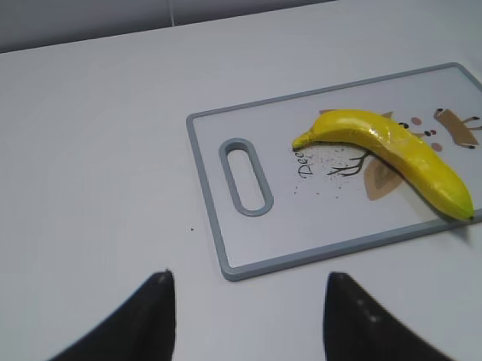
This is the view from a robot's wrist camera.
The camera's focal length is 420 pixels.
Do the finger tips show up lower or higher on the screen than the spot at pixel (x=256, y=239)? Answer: lower
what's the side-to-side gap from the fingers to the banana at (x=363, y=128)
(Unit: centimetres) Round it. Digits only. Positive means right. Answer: 12
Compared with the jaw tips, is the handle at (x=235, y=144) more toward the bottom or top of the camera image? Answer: top
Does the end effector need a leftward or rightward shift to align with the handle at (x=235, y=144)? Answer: left
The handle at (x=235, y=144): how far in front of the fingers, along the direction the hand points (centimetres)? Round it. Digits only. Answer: 37
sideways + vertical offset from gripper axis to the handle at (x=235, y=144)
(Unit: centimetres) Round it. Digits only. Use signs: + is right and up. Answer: [-1, -4]
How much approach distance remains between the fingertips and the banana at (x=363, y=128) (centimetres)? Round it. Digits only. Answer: 34
